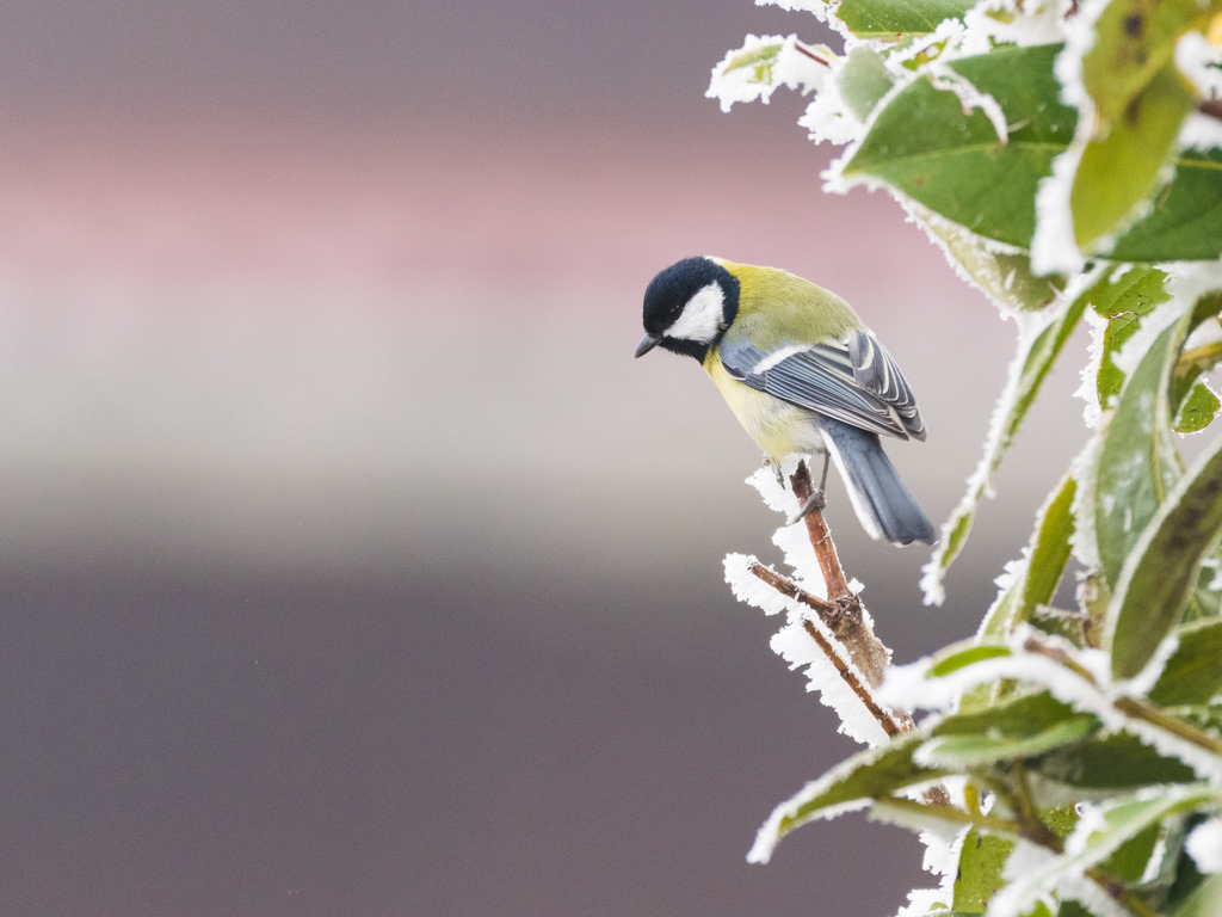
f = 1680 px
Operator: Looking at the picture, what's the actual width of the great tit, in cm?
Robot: around 5.2 cm
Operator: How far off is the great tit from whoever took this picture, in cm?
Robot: around 52.9 cm
